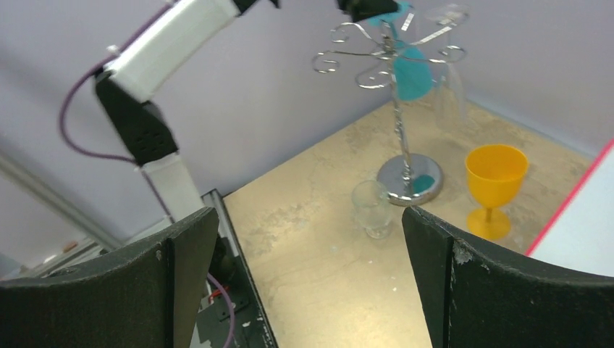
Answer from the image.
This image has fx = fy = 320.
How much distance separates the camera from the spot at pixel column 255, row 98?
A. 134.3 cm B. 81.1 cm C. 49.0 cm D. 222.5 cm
B

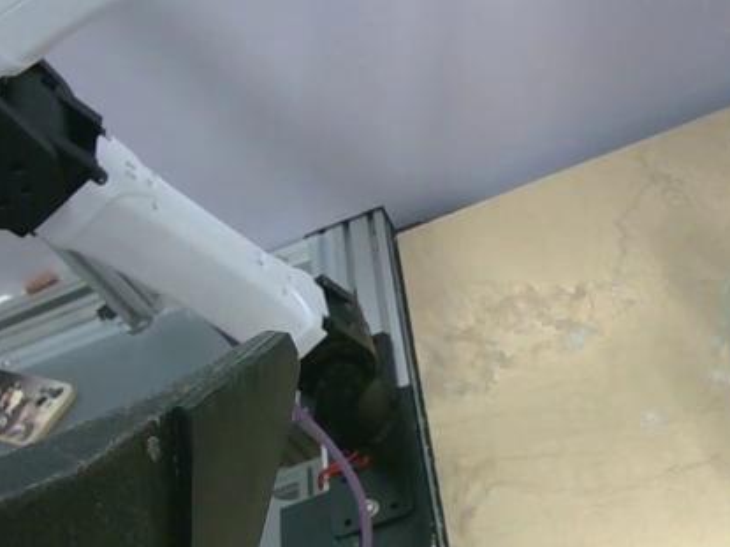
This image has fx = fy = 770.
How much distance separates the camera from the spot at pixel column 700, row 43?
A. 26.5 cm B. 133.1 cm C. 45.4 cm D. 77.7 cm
D

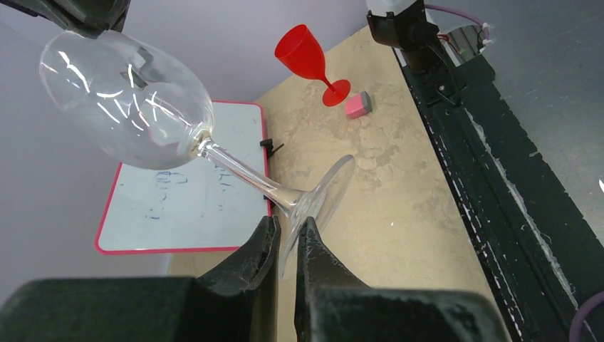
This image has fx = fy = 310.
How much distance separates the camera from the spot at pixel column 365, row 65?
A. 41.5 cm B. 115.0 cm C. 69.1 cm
C

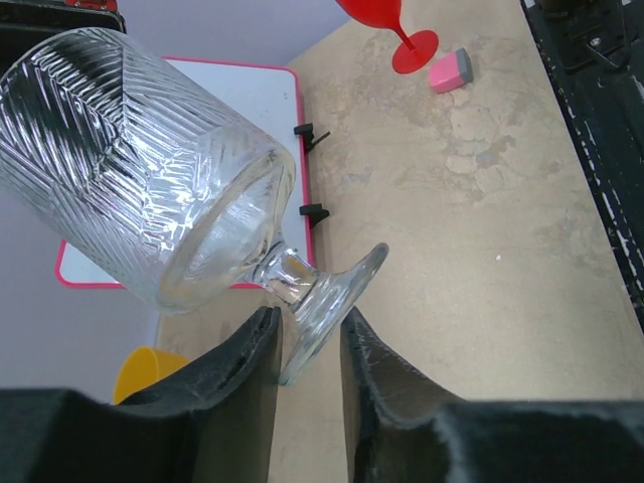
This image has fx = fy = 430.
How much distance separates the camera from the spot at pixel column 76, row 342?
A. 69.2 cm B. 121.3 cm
A

